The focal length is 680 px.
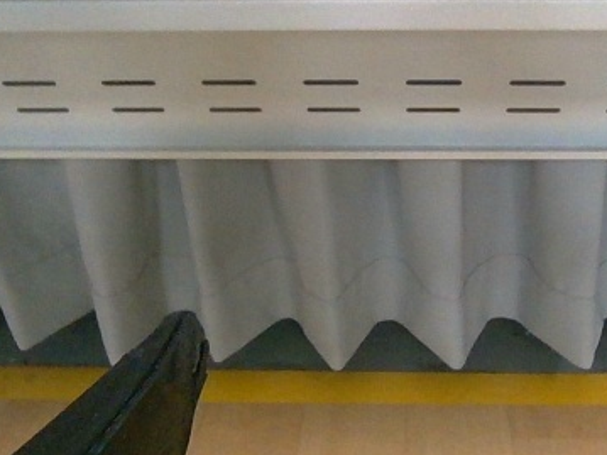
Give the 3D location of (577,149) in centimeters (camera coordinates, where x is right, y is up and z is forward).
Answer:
(24.9, 7.0, 58.5)

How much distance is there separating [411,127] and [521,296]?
269 mm

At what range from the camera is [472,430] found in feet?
2.408

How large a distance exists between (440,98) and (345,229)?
215 millimetres

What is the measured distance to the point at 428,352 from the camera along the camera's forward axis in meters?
0.811

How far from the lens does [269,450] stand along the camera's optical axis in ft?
2.452

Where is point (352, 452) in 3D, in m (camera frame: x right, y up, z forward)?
(0.054, -0.236, 0.732)

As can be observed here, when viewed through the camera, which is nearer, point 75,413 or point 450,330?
point 75,413

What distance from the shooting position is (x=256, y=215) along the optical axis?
72.4 centimetres

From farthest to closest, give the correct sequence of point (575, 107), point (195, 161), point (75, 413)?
point (195, 161), point (575, 107), point (75, 413)

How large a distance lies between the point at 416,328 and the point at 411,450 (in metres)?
0.125

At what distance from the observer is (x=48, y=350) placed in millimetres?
859

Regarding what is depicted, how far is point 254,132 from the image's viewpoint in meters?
0.612

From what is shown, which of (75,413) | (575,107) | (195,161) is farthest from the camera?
(195,161)

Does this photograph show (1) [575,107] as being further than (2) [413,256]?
No

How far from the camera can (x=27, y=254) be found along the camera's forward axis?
78.5 cm

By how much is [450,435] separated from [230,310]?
0.892 feet

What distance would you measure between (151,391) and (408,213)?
615 mm

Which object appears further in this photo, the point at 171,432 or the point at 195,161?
the point at 195,161

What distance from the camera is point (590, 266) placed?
64.1cm

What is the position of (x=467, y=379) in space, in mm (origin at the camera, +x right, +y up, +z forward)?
(191, -176, 783)

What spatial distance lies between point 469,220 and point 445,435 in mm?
234

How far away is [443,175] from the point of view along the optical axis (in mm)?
647
